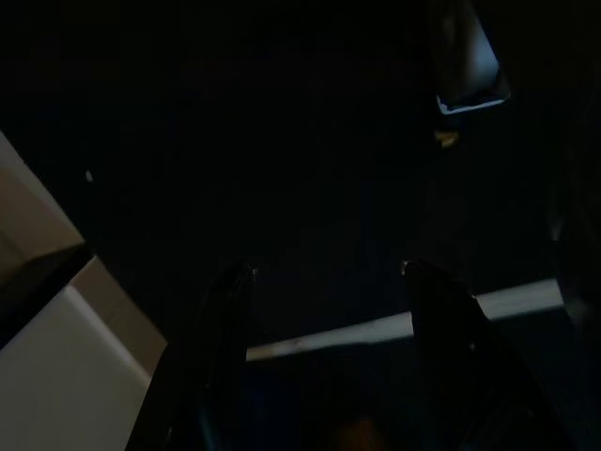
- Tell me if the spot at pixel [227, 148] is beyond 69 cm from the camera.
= No.
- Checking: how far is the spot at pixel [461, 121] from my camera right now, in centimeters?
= 37.9
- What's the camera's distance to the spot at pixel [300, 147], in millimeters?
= 423
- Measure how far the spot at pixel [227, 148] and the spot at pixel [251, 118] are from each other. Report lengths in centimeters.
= 4.7
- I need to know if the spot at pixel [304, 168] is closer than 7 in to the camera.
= No.
